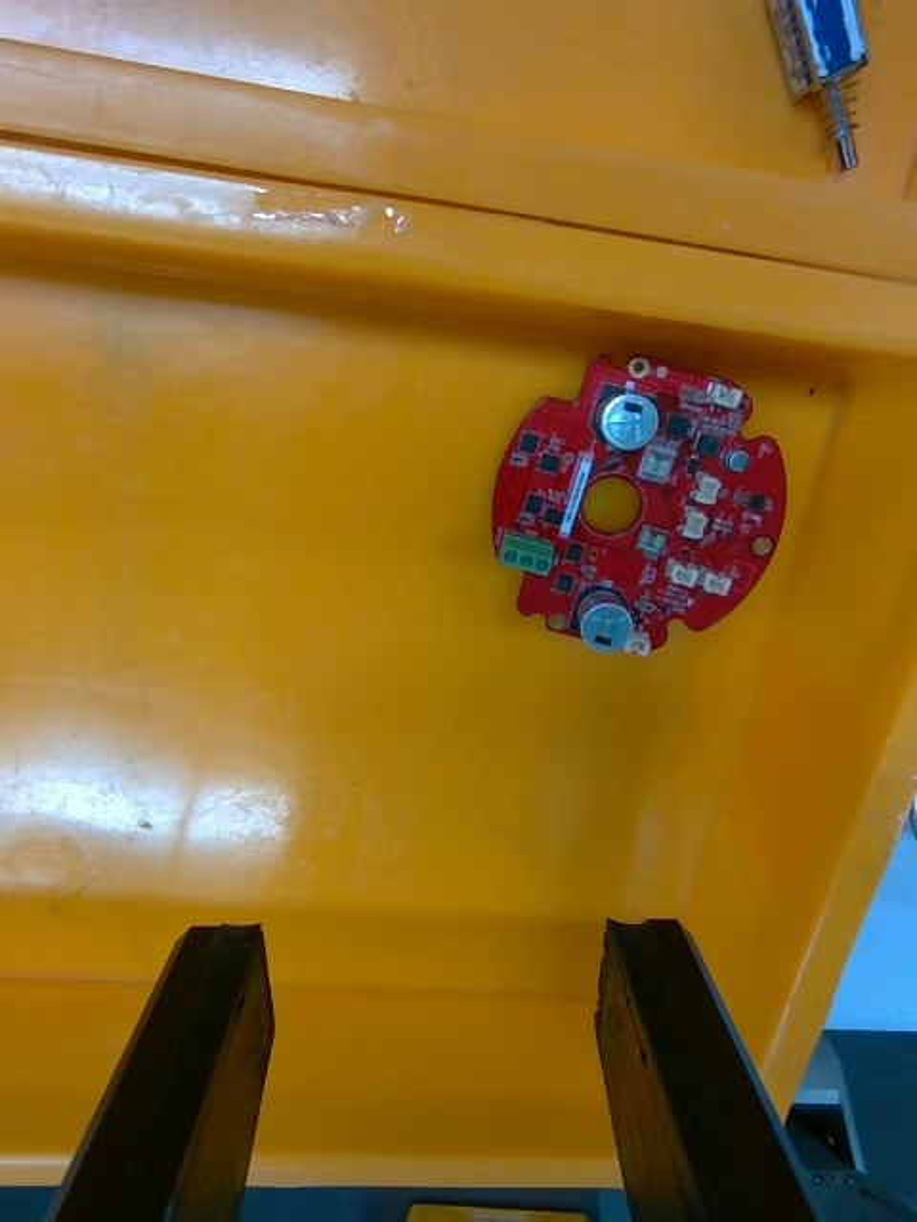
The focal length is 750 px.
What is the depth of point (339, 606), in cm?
25.0
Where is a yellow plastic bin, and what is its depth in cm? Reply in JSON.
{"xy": [258, 405], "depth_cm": 22.6}
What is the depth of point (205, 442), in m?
0.228
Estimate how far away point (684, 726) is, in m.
0.278
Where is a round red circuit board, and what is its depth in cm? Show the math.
Location: (707, 520)
Edges: (601, 649), (673, 370)
Size in the image = √((673 - 601)² + (649 - 370)²) = 288 px
True size ≈ 8.7 cm
Depth = focal length · true size / size in the image = 750 · 8.7 / 288 = 22.7 cm
